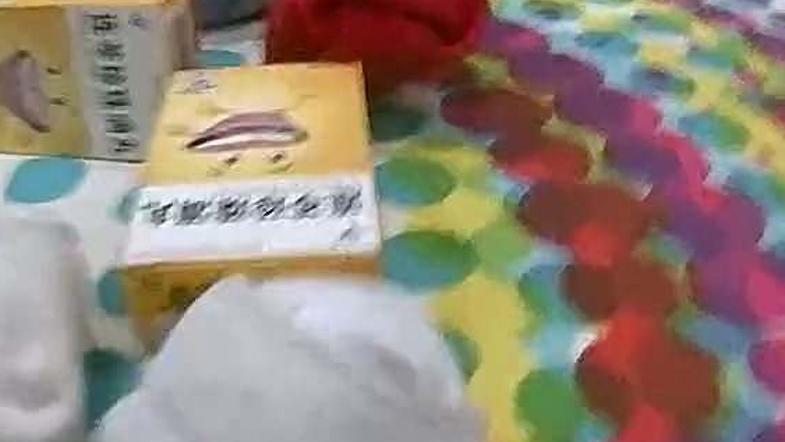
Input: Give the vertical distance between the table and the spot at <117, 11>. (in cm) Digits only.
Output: 4.7
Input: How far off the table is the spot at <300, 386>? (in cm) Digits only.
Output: 4.4
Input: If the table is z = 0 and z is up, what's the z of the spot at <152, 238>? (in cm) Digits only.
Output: 3.0
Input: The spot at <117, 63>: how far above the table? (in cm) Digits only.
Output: 3.2
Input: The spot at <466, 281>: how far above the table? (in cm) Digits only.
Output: 0.0
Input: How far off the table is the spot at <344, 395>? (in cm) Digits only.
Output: 4.4
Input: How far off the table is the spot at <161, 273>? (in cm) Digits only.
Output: 2.7
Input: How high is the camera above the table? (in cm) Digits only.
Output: 13.2
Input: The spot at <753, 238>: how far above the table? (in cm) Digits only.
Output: 0.0
